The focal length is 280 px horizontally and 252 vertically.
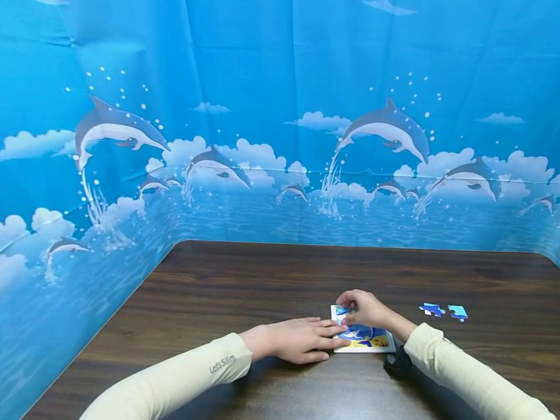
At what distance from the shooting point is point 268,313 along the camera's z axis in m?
0.572

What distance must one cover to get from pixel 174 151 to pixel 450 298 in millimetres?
722

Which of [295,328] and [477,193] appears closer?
[295,328]

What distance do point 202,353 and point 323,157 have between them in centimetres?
45.6

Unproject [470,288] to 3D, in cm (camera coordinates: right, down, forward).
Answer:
(42.0, 19.4, 56.2)

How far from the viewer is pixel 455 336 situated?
1.532 ft

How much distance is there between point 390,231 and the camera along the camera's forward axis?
27.12 inches

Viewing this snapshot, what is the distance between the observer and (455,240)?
66.8 cm

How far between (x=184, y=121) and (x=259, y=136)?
0.557 ft

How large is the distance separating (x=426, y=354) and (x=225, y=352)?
27.6 cm

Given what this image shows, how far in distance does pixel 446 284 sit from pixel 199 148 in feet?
2.170

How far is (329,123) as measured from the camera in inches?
22.22

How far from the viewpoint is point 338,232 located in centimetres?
72.6

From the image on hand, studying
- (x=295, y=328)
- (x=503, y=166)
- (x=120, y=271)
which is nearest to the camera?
(x=295, y=328)

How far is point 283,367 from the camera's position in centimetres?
46.8

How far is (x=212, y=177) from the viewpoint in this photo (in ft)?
2.306

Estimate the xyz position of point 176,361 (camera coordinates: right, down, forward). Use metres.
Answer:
(-0.128, 0.212, 0.368)

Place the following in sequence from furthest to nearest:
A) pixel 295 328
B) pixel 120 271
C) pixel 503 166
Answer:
pixel 120 271
pixel 503 166
pixel 295 328

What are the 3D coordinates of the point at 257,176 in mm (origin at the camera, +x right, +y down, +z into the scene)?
(-53, -90, 673)

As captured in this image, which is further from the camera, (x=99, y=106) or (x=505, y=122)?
(x=99, y=106)

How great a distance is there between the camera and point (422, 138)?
53.7 cm

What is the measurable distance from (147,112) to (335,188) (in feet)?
1.460

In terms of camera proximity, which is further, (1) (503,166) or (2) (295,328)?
(1) (503,166)
